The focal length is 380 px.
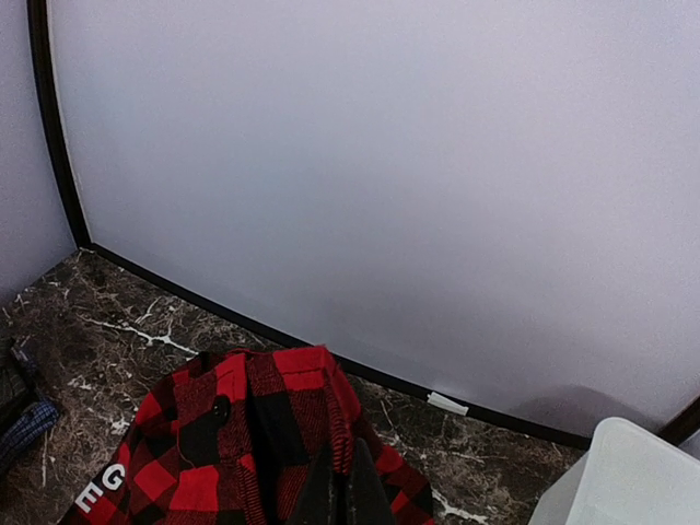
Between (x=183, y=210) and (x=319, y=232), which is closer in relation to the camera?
(x=319, y=232)

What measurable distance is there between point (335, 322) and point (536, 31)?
0.441 m

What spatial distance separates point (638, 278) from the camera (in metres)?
0.320

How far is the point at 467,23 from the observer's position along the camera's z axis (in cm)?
27.0

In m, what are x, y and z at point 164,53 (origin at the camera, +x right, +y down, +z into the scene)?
(-0.229, -0.274, 0.399)

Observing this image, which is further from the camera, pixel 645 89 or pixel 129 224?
pixel 129 224

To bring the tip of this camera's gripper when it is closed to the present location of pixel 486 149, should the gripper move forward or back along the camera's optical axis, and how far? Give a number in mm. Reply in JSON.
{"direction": "forward", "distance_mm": 235}

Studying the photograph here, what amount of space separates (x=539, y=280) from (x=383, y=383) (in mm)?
279

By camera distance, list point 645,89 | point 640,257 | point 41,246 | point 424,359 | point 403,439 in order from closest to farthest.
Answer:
point 645,89 < point 640,257 < point 403,439 < point 424,359 < point 41,246

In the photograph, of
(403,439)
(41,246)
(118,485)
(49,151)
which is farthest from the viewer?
(41,246)

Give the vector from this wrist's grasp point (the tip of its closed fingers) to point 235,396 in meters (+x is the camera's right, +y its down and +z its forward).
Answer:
(-0.038, -0.004, 0.032)

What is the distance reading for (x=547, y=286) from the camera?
37.4 cm

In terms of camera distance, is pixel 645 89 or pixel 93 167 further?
pixel 93 167

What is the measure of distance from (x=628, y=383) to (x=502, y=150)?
0.369 metres

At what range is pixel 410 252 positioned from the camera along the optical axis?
0.424 metres

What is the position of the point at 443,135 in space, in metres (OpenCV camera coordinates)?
(0.100, -0.124, 0.338)

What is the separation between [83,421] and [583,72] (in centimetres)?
69.8

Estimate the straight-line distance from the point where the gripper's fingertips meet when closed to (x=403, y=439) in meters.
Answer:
0.409

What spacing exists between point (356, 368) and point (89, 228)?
2.120 ft

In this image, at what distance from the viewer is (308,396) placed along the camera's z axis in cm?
11.5

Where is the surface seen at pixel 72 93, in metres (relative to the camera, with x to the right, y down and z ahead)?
(-0.482, -0.306, 0.507)

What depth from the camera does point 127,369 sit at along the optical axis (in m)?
0.481

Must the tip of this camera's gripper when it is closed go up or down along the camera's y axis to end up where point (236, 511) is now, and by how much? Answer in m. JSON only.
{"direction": "down", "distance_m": 0.035}

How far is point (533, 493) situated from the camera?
1.267 feet

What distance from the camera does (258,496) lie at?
0.106 m

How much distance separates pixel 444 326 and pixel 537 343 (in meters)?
0.124

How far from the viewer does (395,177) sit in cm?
38.3
